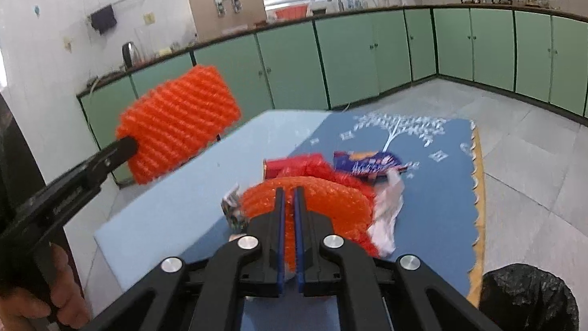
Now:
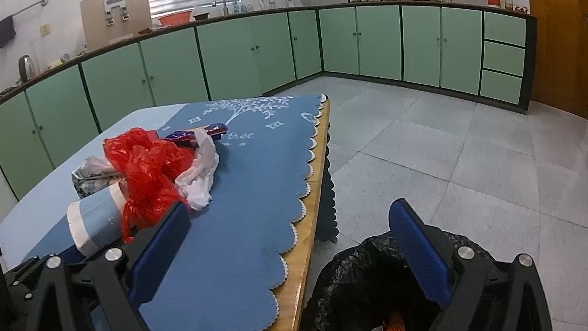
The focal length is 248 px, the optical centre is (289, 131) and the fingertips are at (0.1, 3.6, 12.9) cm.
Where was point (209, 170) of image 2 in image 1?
[393, 212]
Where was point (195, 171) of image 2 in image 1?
[378, 211]
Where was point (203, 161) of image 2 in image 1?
[387, 201]
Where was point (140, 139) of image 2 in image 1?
[322, 172]
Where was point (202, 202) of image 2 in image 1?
[388, 247]
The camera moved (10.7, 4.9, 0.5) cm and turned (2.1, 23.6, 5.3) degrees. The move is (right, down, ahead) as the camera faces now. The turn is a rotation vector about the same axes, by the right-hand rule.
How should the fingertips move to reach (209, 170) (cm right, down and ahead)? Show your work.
Match in image 1: (393, 212)
Lens distortion: too large to triangulate
Depth ~ 26.9 cm
Right of the camera ~ -9.1 cm
Down from the camera ~ 4.5 cm
Offset = (right, down, depth) - fingertips = (-9.1, 4.5, 26.9) - (0.1, 3.6, 12.9) = (-9.2, 0.9, 14.0) cm
Between the fingers? no
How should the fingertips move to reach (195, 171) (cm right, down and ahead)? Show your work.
Match in image 1: (378, 211)
Lens distortion: too large to triangulate
Depth ~ 26.7 cm
Right of the camera ~ -10.8 cm
Down from the camera ~ 4.6 cm
Offset = (right, down, depth) - fingertips = (-10.8, 4.6, 26.7) - (0.1, 3.6, 12.9) = (-10.9, 1.0, 13.8) cm
Between the fingers? no
